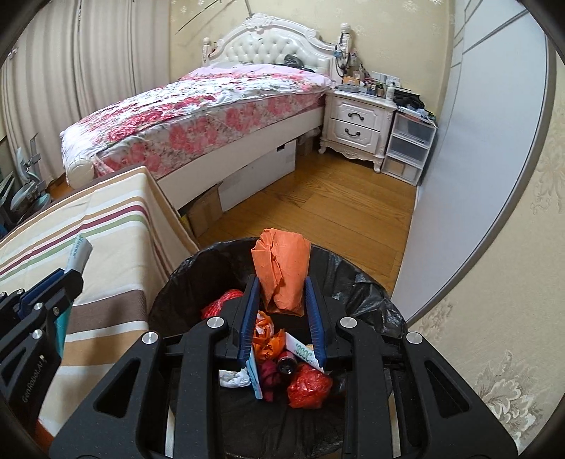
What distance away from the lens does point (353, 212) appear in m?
1.21

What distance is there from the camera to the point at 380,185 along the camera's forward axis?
56.22 inches

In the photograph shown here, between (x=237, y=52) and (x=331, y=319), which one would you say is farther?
(x=237, y=52)

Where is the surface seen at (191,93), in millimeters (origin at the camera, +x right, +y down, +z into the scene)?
(-453, -661, 854)

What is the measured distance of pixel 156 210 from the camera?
0.30 metres

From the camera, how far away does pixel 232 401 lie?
0.589 ft

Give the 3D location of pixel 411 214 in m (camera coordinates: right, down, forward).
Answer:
(0.817, -0.084, 1.216)

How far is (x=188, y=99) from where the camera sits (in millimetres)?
714

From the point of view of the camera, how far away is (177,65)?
221.4cm

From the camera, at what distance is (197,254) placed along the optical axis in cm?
25.8

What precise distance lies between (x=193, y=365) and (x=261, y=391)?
20.0cm

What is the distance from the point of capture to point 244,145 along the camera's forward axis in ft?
3.27

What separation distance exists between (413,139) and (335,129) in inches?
23.68

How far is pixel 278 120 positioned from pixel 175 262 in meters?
1.03

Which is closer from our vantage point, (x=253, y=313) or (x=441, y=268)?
(x=253, y=313)

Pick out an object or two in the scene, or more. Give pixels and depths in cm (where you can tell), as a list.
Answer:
- black-lined trash bin (184, 279): 24.6 cm
- white sachet (304, 353): 22.8 cm
- grey wardrobe door (470, 159)
- crumpled orange wrapper (283, 272): 11.7 cm

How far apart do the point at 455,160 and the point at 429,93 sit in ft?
4.14

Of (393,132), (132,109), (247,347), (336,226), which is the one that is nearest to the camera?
(247,347)
